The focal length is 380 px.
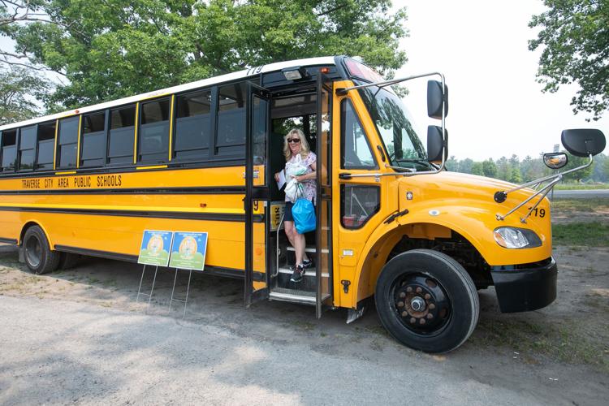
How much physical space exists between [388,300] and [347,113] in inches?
72.3

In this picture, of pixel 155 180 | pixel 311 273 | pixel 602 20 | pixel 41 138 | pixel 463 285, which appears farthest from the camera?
pixel 602 20

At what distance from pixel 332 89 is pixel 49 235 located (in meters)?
5.82

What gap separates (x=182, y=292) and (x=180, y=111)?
8.64 feet

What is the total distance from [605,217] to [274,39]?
12.6m

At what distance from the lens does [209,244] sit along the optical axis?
183 inches

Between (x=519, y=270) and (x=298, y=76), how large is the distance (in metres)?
2.70

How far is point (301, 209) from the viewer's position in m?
3.97

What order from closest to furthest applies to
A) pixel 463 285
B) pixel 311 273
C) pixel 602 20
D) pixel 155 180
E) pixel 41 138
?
pixel 463 285 → pixel 311 273 → pixel 155 180 → pixel 41 138 → pixel 602 20

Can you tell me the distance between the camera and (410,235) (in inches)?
145

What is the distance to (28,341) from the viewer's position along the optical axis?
378 centimetres

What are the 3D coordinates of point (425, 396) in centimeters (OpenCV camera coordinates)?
(87, 140, 272)

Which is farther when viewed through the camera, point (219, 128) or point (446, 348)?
point (219, 128)

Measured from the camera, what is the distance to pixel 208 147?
15.1 ft

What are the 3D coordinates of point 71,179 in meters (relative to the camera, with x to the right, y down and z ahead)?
(-3.79, -0.39, 6.14)

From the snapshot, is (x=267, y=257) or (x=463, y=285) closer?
(x=463, y=285)

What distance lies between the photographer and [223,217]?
446 centimetres

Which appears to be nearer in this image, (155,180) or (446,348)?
(446,348)

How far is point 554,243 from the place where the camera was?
28.8ft

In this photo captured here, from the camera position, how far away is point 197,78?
12.2 meters

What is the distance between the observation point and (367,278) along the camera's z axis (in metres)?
3.78

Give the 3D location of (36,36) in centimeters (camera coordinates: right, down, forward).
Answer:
(-1403, -868, 1970)

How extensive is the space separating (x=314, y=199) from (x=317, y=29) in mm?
10686
